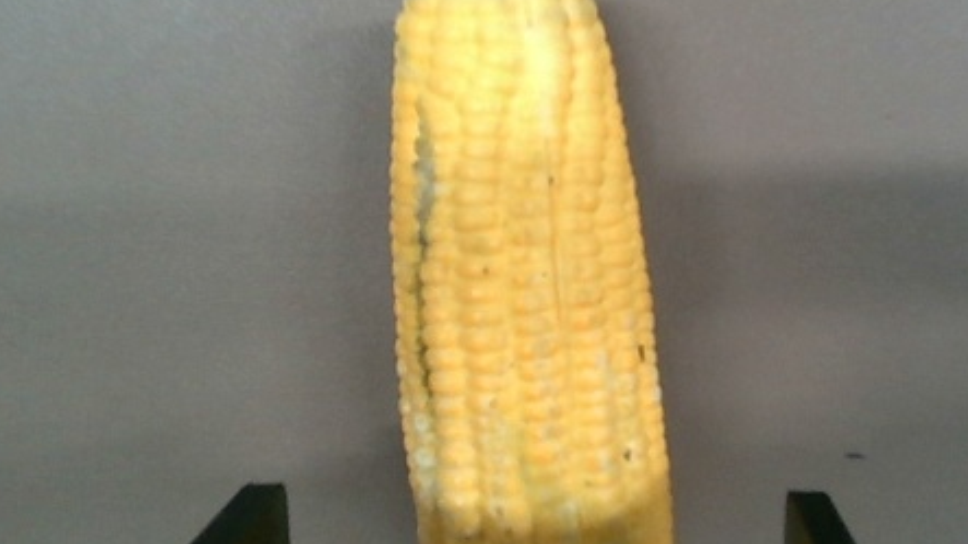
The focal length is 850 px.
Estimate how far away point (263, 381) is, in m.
0.189
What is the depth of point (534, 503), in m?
0.148
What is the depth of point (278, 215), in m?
0.184
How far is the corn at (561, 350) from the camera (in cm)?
15.7
